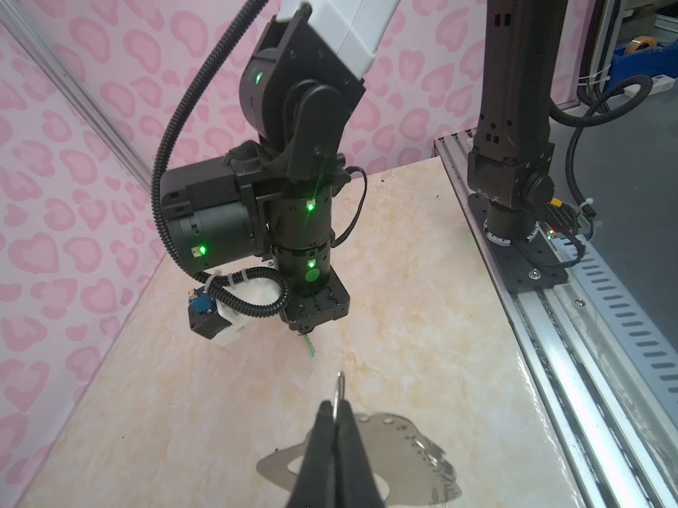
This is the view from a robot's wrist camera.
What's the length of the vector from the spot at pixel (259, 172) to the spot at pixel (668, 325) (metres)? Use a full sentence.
The segment joining the spot at pixel (259, 172) and the spot at pixel (668, 325) has a length of 0.437 m.

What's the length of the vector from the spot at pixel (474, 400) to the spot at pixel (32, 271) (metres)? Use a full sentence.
The segment joining the spot at pixel (474, 400) and the spot at pixel (32, 271) has a length of 0.724 m.

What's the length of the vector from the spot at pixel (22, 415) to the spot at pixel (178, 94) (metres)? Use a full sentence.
The segment joining the spot at pixel (22, 415) and the spot at pixel (178, 94) has a length of 0.622 m.

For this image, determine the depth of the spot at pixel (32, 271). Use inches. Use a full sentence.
The estimated depth of the spot at pixel (32, 271) from the camera is 19.3 in.

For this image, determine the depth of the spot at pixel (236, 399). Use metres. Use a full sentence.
Seen from the camera, the spot at pixel (236, 399) lies at a depth of 0.405 m.

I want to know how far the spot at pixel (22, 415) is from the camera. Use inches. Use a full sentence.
In camera coordinates, the spot at pixel (22, 415) has a depth of 17.5 in.

